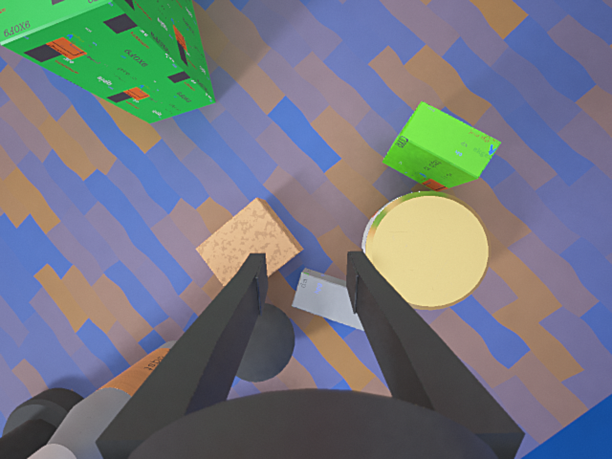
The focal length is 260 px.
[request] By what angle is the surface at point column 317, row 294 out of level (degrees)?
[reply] 0
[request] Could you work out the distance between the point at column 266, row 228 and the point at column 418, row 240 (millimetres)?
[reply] 113
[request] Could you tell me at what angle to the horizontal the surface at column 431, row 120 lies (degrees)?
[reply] 0
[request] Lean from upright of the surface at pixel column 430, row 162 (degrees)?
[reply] 0
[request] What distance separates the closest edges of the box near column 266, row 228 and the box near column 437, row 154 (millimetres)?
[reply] 97
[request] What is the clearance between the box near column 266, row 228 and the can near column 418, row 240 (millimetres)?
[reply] 50
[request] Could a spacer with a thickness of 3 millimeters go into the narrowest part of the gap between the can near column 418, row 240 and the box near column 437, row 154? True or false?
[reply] true
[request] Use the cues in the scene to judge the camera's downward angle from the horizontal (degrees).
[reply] 83
